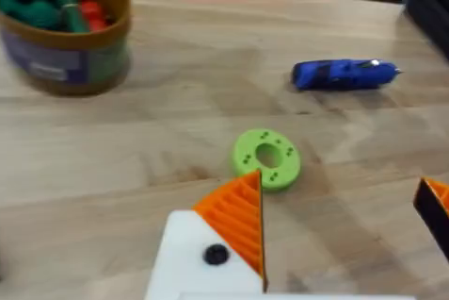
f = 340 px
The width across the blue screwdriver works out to 4.8 cm.
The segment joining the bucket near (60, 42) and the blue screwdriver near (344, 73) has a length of 39.8 cm.
